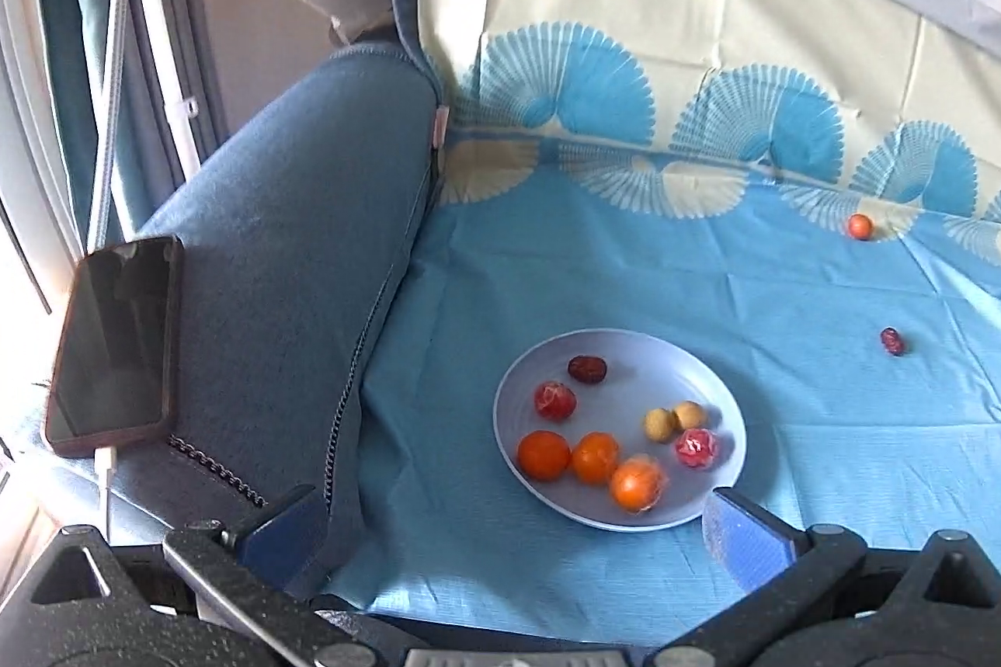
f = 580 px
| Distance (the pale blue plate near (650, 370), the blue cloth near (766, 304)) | 186 millimeters |
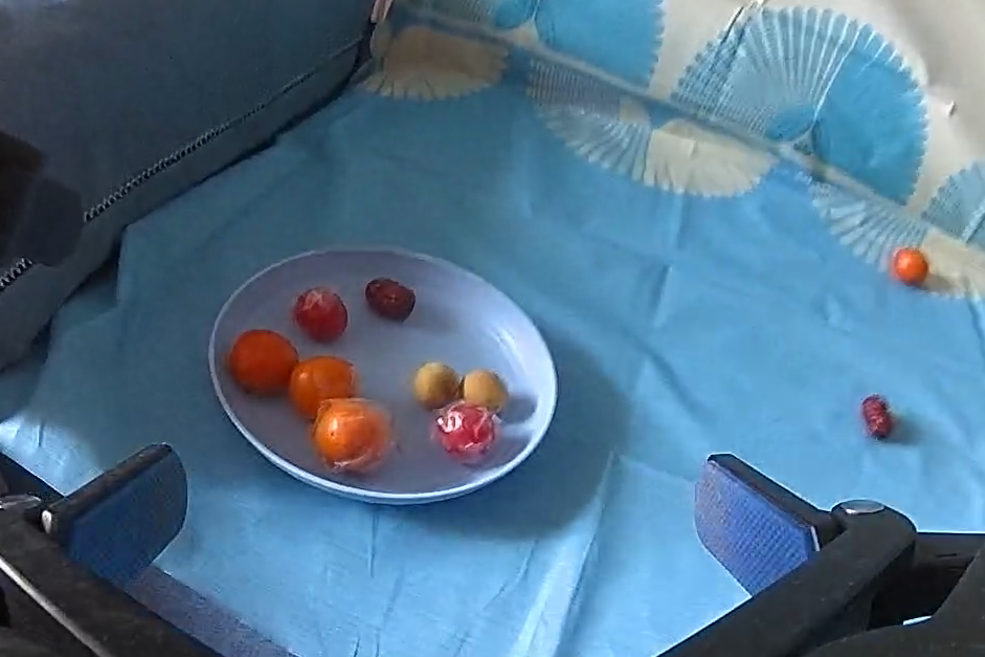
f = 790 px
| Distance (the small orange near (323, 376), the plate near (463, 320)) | 120 millimeters |
